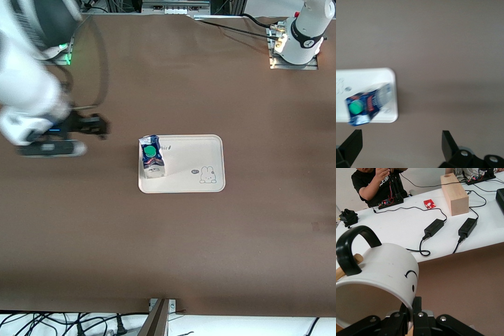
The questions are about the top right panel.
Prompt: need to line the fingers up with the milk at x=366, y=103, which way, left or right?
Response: left

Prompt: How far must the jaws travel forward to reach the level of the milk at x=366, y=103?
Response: 19.4 cm

